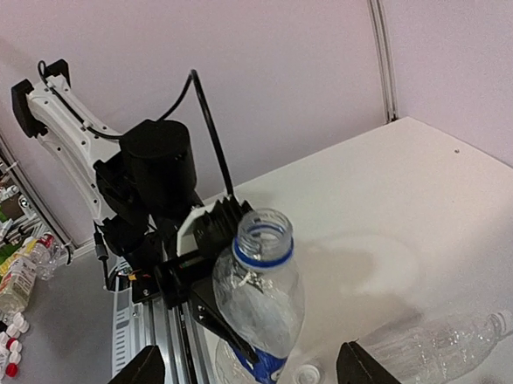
(1) Identify whether the end effector should move up or down in the wrist image to point at the white cap at (308, 377). Reply in plain English.
Solution: To point straight at the white cap at (308, 377), the robot's hand shifts in its camera picture down.
(2) What's the sideways correction so the jaws line up with the white cap at (308, 377)? Round it. Reply in plain English.
Solution: The side offset from the fingertips to the white cap at (308, 377) works out to 7 centimetres right.
(3) how far forward along the gripper's axis is the white cap at (308, 377) relative to the finger tips
Round it. Reply in plain English.
Solution: In the gripper's forward direction, the gap from the tips to the white cap at (308, 377) measures 14 centimetres.
